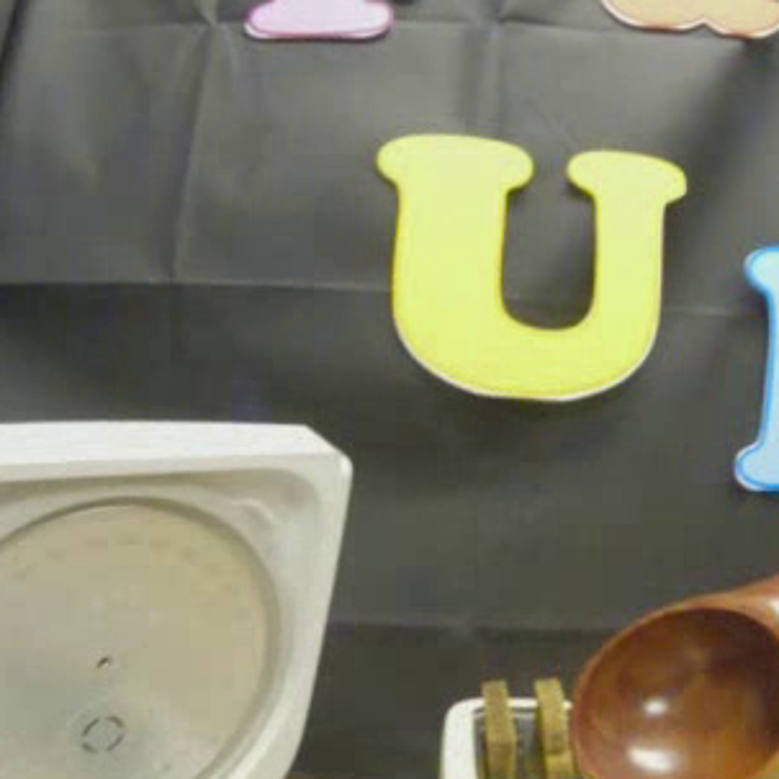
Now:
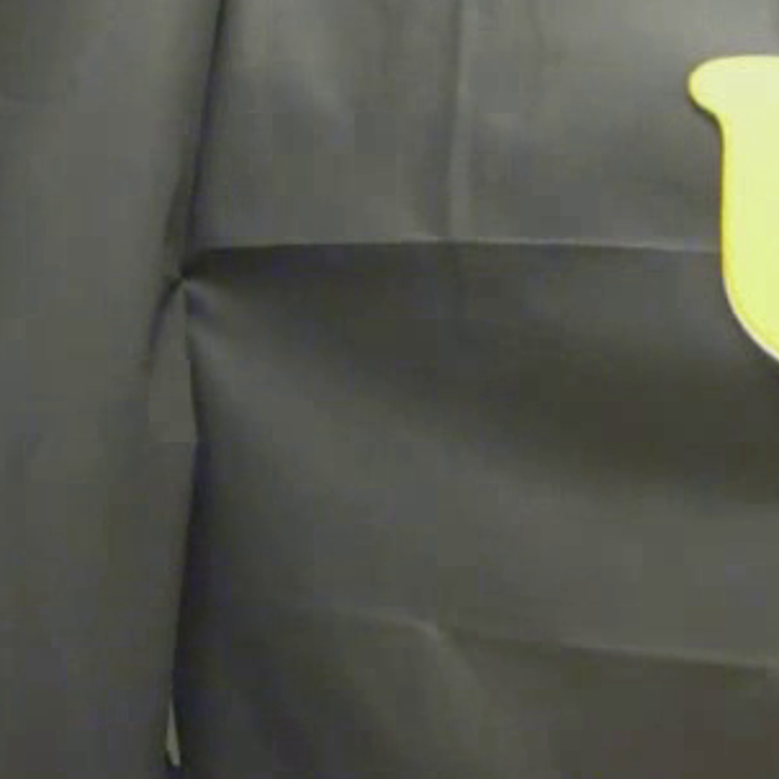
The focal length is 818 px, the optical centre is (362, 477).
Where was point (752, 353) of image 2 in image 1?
[414, 368]
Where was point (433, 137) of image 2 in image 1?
[164, 196]
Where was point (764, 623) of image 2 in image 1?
[435, 579]
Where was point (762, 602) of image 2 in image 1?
[431, 562]
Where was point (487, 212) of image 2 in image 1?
[203, 258]
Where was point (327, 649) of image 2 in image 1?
hidden
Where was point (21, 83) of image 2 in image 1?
out of view
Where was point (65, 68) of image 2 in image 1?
out of view
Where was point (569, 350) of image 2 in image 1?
[265, 369]
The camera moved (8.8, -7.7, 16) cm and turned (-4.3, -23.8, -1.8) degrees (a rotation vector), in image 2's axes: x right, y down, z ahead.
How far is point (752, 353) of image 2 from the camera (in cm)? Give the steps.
In image 1: (414, 368)
Lens distortion: too large to triangulate
Estimated depth ~ 64.9 cm
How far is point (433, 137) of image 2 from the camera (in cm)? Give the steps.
In image 1: (164, 196)
Lens distortion: too large to triangulate
Estimated depth ~ 73.8 cm
